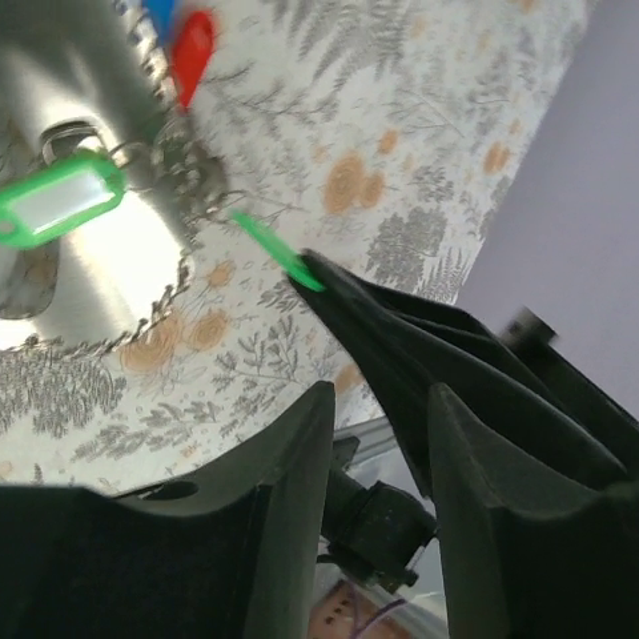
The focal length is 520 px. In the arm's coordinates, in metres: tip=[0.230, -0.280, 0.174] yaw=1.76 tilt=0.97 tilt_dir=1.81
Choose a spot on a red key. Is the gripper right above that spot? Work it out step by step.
Red key: pixel (193, 47)
Going straight down, the gripper lands at: (51, 203)
Error right in the image ≈ 0.079 m
Error up in the image ≈ 0.039 m
Image right, in the arm's axes = (cos(yaw), sin(yaw)) = (cos(1.76), sin(1.76)) = (-0.188, 0.982)
Image up, in the arm's axes = (-sin(yaw), cos(yaw)) = (-0.982, -0.188)
Move = error right · image right + error up · image up = 0.079 · (-0.188, 0.982) + 0.039 · (-0.982, -0.188) = (-0.053, 0.070) m
New position = tip + move = (0.230, -0.280) + (-0.053, 0.070) = (0.177, -0.210) m
Length of the move = √((-0.053)² + 0.070²) = 0.088 m
Lined up (within 0.02 m)? 0.088 ≥ 0.02, so no
